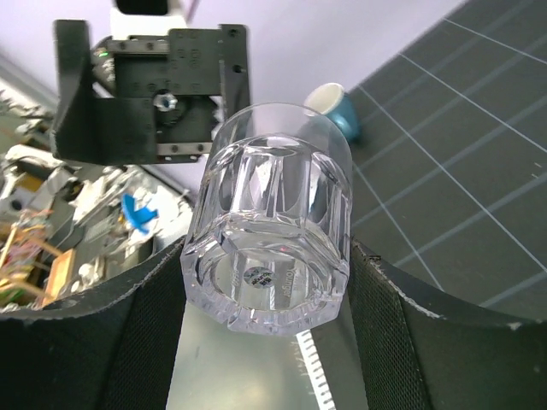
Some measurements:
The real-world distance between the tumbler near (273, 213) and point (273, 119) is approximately 6 centimeters.
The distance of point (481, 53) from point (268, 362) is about 65 centimeters.
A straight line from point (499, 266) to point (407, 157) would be 24 centimeters long.
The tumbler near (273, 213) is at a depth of 12 centimeters.
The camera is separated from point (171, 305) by 11 centimeters.
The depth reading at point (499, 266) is 41 centimeters.
